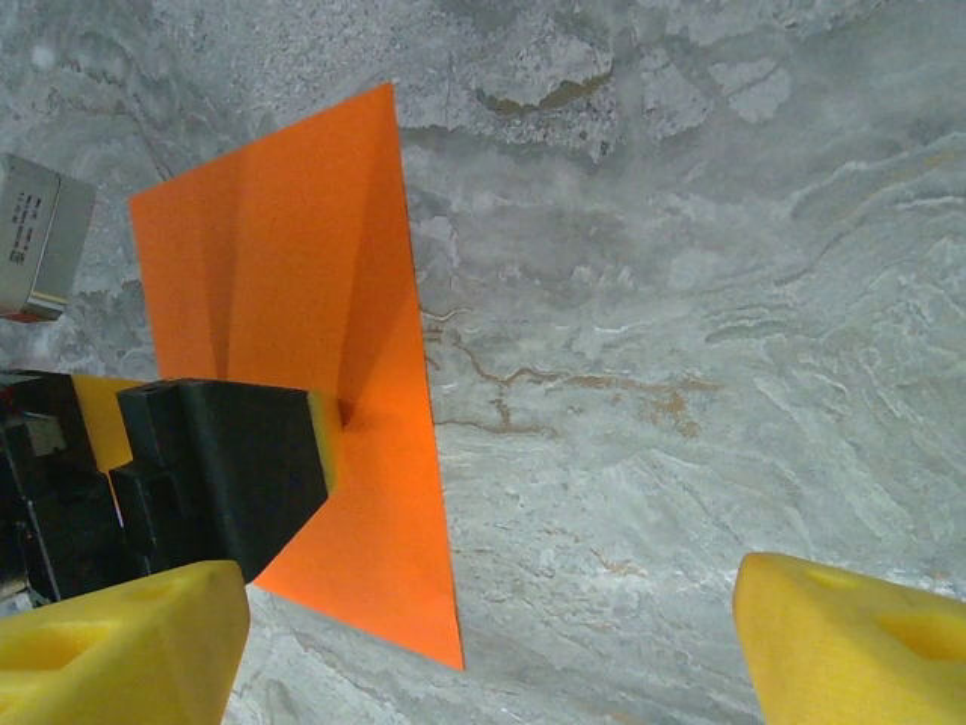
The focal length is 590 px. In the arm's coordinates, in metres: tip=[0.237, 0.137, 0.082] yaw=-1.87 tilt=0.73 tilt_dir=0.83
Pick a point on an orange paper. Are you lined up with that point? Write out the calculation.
Orange paper: at (276, 252)
Going straight down, the gripper lands at: (665, 468)
Offset right in the picture ≈ -0.156 m
Offset up in the picture ≈ 0.059 m
Picture right, in the arm's axes = (cos(yaw), sin(yaw)) = (cos(-1.87), sin(-1.87)) = (-0.295, -0.956)
Picture up, in the arm's axes = (-sin(yaw), cos(yaw)) = (0.956, -0.295)
Move = offset right · picture right + offset up · picture up = -0.156 · (-0.295, -0.956) + 0.059 · (0.956, -0.295) = (0.102, 0.132) m
New position = tip + move = (0.237, 0.137) + (0.102, 0.132) = (0.339, 0.269) m
Distance to move = √(0.102² + 0.132²) = 0.167 m
Lined up (within 0.02 m)? 0.167 ≥ 0.02, so no
